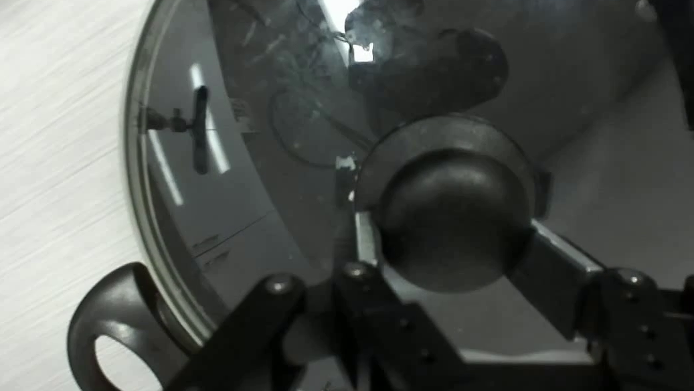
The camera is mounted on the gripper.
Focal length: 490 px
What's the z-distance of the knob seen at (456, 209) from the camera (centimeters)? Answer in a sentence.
Measured from the camera, the knob seen at (456, 209) is 15.0 cm away.

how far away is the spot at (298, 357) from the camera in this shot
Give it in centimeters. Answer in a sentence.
Along the camera's viewing axis, the spot at (298, 357) is 11.8 cm out.

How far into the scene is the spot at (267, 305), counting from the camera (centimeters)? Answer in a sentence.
Seen from the camera, the spot at (267, 305) lies at a depth of 10.9 cm.

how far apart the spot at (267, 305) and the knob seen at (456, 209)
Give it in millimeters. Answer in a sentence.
The spot at (267, 305) and the knob seen at (456, 209) sit about 69 mm from each other.

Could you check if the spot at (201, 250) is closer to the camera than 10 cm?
No.

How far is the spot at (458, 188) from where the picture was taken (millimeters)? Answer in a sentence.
The spot at (458, 188) lies at roughly 150 mm from the camera.

